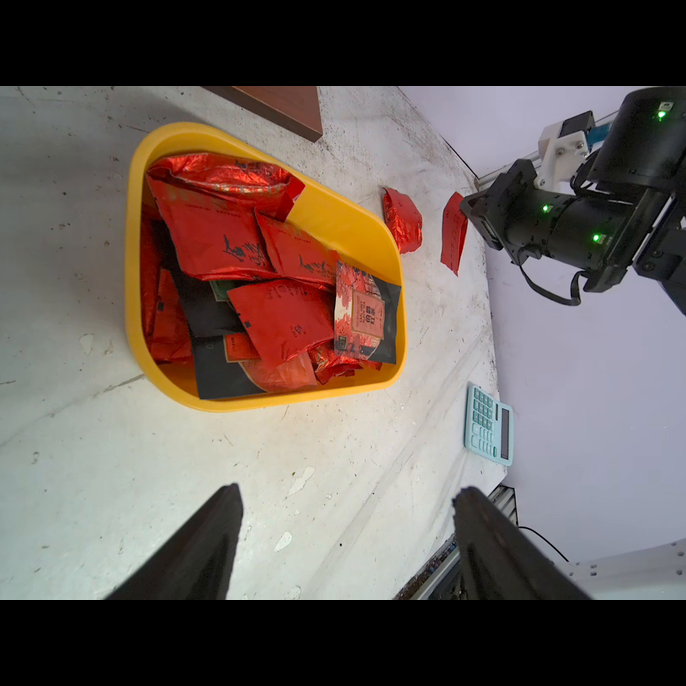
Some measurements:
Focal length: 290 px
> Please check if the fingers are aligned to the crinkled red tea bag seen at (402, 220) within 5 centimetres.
no
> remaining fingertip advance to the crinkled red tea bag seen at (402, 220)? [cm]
37.7 centimetres
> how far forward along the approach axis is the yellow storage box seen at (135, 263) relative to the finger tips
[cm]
8.0 centimetres
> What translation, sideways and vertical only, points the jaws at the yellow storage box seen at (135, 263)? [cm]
left 10.6 centimetres and up 5.5 centimetres
